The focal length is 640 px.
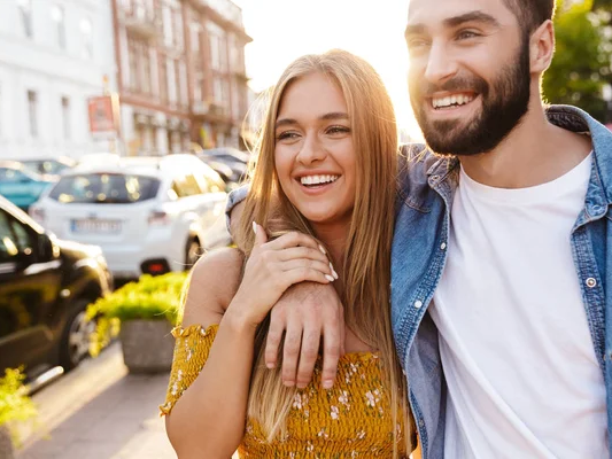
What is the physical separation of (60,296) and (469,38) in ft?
14.3

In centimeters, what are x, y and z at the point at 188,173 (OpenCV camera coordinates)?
(-175, -83, 960)

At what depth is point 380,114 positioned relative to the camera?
2.27m

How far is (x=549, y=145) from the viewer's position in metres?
1.99

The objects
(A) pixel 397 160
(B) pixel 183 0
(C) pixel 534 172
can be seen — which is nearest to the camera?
(C) pixel 534 172

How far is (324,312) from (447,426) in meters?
0.58

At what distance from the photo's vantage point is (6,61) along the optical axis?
23033 millimetres

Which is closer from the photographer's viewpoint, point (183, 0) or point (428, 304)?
point (428, 304)

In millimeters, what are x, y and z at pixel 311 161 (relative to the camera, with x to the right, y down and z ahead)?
(20, -231, 2174)

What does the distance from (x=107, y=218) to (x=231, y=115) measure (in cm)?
4220

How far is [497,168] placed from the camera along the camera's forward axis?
1992 mm

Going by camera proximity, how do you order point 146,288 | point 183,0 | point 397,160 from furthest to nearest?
point 183,0
point 146,288
point 397,160

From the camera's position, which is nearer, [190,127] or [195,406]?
[195,406]

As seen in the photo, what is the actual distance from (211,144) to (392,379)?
43250 mm

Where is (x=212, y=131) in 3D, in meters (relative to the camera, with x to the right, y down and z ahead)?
(-6.54, -6.90, 45.24)

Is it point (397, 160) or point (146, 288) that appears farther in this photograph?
point (146, 288)

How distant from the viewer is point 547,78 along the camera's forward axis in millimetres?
26759

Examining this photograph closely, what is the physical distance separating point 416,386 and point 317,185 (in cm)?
75

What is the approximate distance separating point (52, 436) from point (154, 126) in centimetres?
3204

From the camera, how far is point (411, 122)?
247cm

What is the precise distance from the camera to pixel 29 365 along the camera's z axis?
502 centimetres

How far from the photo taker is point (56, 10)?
26.4 meters

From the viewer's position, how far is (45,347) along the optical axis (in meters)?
5.20
